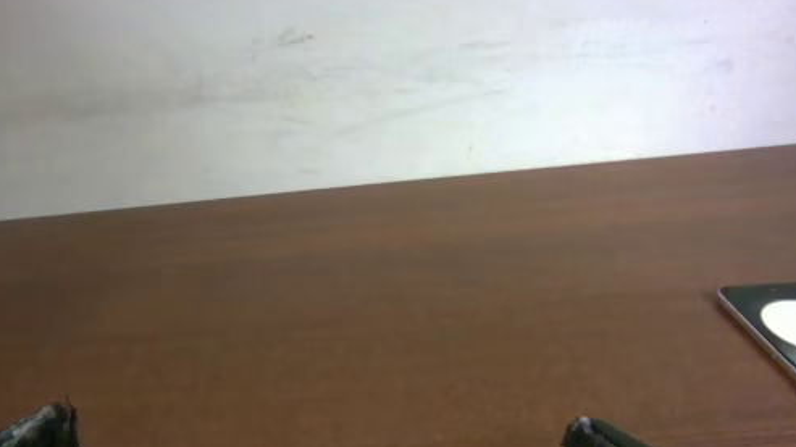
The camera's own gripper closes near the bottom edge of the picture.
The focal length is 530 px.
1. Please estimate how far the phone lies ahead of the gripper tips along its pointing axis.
23 cm.
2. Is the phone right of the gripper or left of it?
Right.
